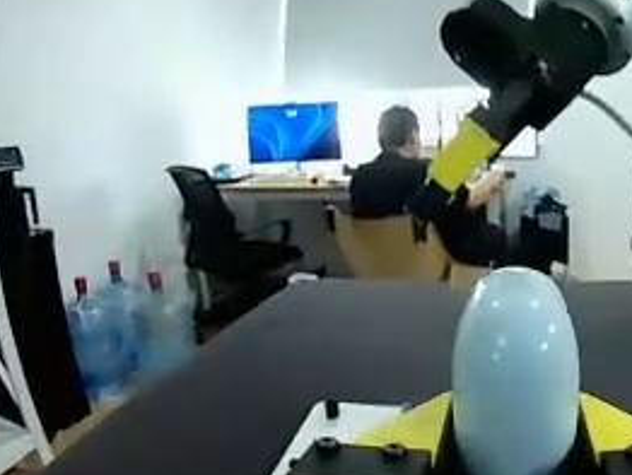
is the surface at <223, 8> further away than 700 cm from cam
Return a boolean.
false

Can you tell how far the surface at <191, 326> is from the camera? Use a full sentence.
Along the camera's viewing axis, the surface at <191, 326> is 206.5 cm out.

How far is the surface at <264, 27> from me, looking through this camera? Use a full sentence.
From the lens, the surface at <264, 27> is about 323.3 cm away.

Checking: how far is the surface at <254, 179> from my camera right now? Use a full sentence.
From the lens, the surface at <254, 179> is about 287.9 cm away.

